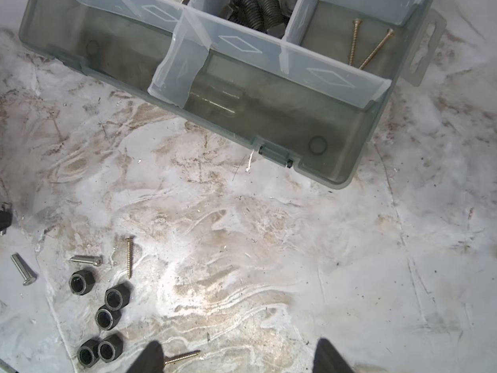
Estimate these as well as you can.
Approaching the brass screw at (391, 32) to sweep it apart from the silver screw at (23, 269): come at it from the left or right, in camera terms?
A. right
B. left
B
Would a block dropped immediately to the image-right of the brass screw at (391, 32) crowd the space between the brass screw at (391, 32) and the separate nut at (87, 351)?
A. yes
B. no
B
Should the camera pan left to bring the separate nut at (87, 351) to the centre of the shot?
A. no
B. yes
B
